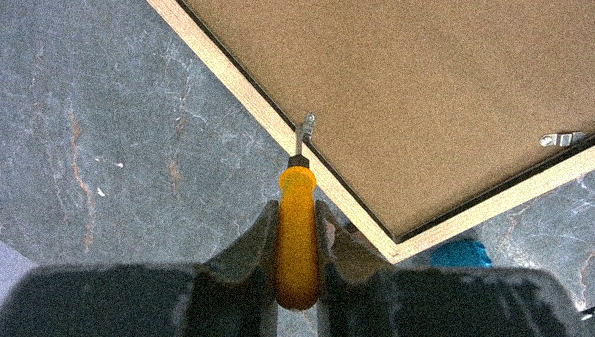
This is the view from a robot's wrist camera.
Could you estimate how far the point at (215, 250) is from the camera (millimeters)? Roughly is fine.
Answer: 307 mm.
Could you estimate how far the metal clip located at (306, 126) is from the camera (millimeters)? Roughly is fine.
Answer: 217 mm.
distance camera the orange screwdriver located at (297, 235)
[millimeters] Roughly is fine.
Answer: 114 mm.
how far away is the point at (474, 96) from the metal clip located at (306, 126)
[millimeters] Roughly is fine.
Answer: 109 mm.
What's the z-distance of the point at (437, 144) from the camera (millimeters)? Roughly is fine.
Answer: 202 mm.
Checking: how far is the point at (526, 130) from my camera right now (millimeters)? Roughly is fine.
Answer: 185 mm.
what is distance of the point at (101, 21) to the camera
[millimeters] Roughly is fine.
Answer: 228 mm.
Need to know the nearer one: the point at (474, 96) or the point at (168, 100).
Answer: The point at (474, 96).
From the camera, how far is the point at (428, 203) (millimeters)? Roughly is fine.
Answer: 222 mm.
